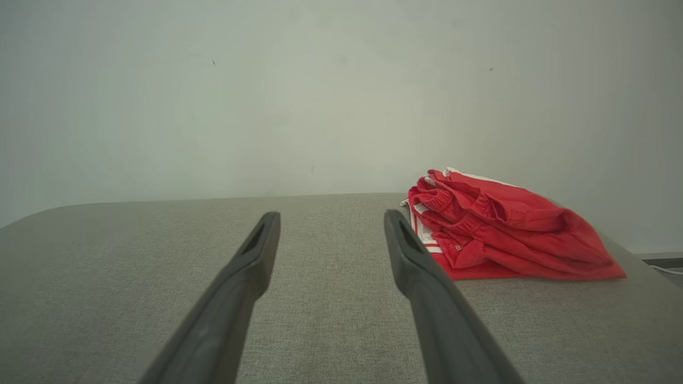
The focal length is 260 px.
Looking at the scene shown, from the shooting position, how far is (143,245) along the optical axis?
33.1 centimetres

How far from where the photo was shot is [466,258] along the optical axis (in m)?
0.244

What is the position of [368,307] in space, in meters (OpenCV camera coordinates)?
(0.023, 0.104, 0.234)

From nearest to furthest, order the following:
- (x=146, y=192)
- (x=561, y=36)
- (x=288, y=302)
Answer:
(x=288, y=302) → (x=561, y=36) → (x=146, y=192)

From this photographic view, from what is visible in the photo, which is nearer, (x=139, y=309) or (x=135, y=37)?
(x=139, y=309)

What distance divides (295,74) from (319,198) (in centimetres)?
25.0

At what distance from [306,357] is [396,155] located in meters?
0.435

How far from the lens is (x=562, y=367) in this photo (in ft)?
0.599

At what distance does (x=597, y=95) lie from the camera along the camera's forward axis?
0.487 metres

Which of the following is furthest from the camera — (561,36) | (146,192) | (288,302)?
(146,192)

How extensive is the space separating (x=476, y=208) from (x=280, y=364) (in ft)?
0.700

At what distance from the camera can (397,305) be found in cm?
23.3

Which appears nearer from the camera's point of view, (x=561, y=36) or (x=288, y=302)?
(x=288, y=302)

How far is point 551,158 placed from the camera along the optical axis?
54.1 cm

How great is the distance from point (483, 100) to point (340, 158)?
301 mm

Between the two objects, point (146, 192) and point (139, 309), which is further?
point (146, 192)

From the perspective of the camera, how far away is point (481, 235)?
248mm

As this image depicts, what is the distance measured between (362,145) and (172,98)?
1.319 ft

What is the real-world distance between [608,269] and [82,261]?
0.578 metres

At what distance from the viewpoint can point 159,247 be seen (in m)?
0.324

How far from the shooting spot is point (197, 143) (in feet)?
1.859

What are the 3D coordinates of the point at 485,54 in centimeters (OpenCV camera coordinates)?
(25.9, -24.7, 47.3)

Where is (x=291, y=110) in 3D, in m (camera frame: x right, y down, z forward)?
(-0.103, -0.160, 0.531)
